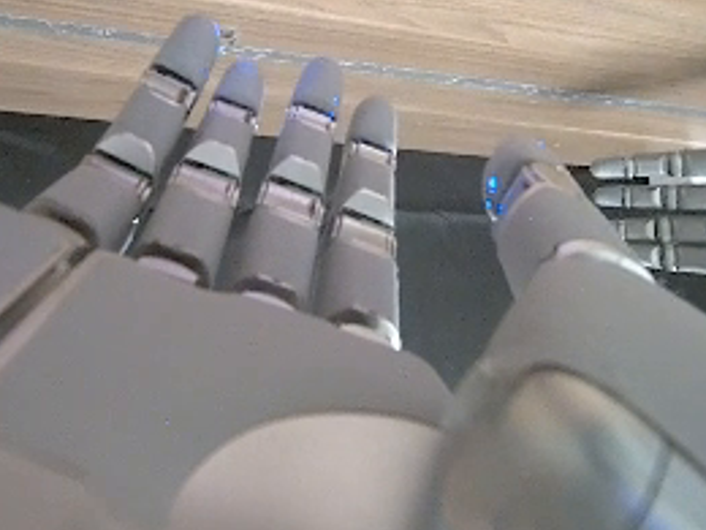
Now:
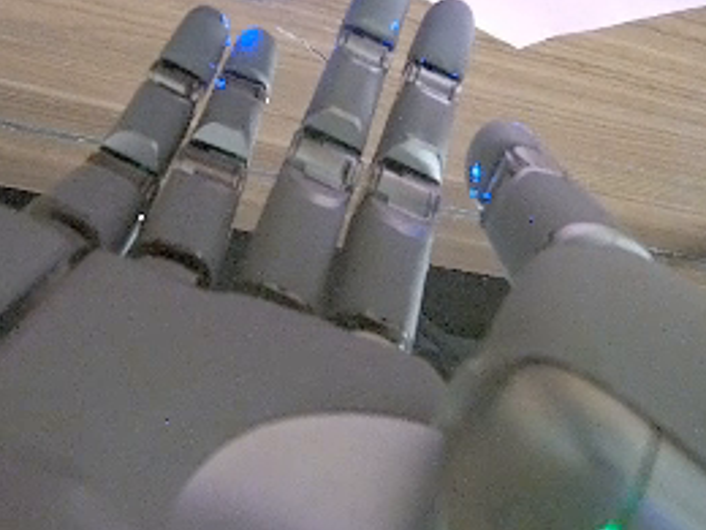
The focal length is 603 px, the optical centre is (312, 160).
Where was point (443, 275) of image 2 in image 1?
hidden
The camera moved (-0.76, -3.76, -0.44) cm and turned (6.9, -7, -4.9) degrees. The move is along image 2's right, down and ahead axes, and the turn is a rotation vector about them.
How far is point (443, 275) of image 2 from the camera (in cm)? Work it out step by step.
Same point in image 1: hidden, so can't triangulate
Depth ≈ 69.8 cm
